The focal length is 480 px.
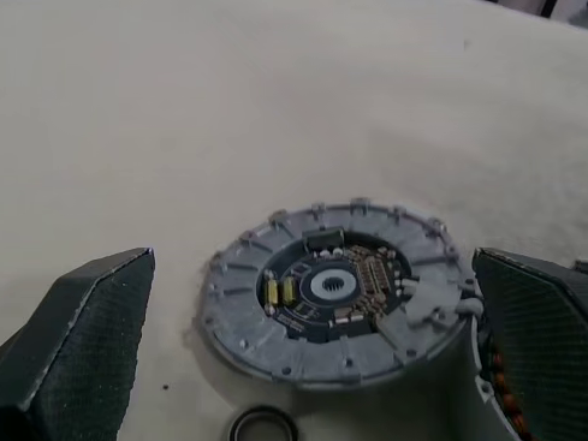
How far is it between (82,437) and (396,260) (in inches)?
4.70

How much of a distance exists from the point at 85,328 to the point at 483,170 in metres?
0.23

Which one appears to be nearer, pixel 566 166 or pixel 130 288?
pixel 130 288

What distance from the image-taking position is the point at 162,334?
156mm

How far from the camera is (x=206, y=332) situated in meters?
0.16

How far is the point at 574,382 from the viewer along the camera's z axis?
70mm

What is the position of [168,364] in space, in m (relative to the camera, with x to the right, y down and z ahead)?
(-0.040, 0.046, 0.147)

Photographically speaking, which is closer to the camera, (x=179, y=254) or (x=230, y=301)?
(x=230, y=301)

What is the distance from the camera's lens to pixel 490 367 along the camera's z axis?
0.13m

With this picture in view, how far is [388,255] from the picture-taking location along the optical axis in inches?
6.53

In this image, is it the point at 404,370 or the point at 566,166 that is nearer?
the point at 404,370

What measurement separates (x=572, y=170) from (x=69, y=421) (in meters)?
0.27

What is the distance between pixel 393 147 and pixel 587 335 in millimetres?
200

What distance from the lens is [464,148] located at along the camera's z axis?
0.875 feet

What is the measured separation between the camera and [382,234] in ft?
0.57

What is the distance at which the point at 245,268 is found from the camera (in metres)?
0.16

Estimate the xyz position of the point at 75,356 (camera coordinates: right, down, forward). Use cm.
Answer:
(-3.1, 1.9, 6.5)

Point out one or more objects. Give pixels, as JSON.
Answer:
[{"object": "table", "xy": [70, 112]}]
